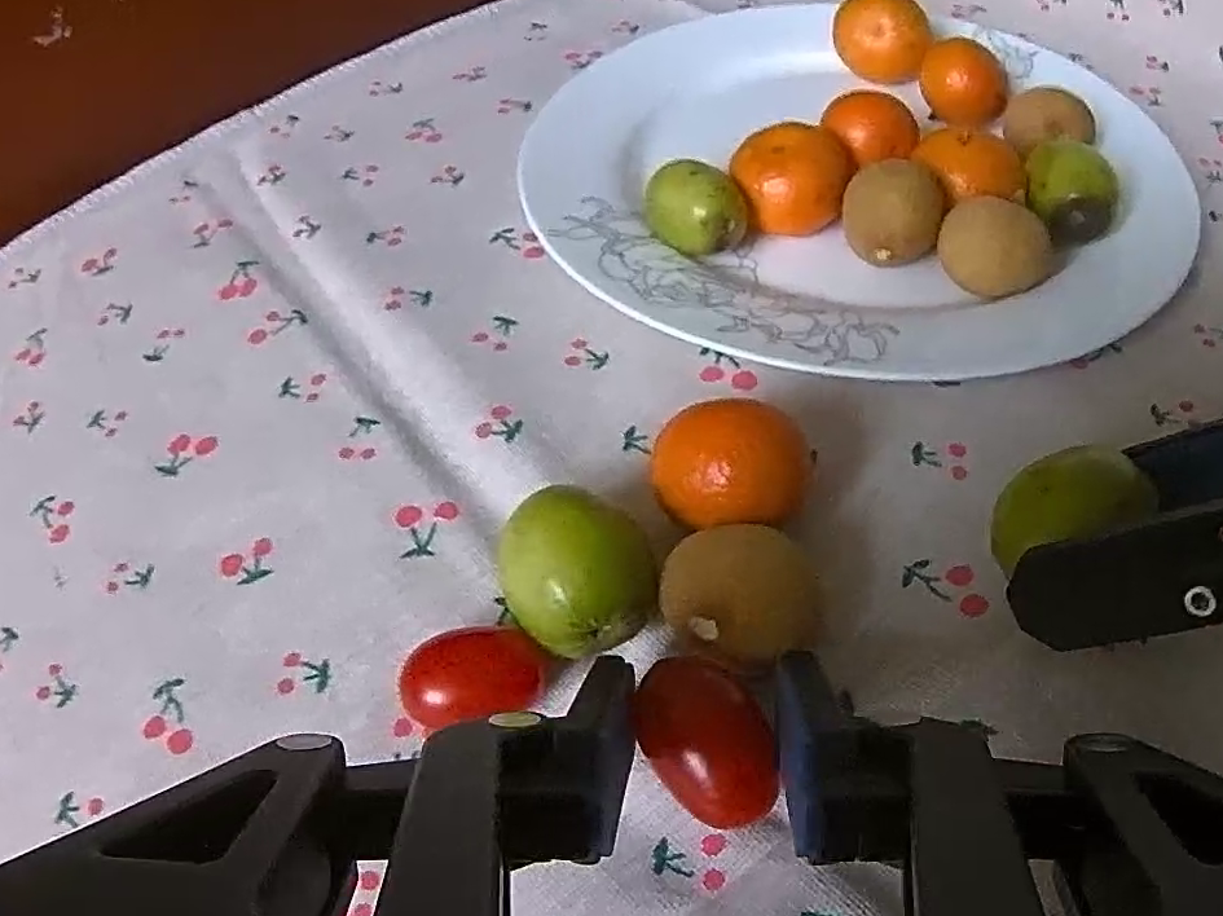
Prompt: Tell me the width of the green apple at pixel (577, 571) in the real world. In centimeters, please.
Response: 3.2

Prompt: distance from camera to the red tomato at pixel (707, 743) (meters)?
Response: 0.144

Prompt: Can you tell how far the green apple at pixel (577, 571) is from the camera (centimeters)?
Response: 17.1

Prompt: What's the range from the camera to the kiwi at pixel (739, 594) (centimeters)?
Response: 16.9

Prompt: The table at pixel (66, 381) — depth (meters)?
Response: 0.244

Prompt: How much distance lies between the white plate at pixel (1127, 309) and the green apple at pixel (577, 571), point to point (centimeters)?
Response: 15.4

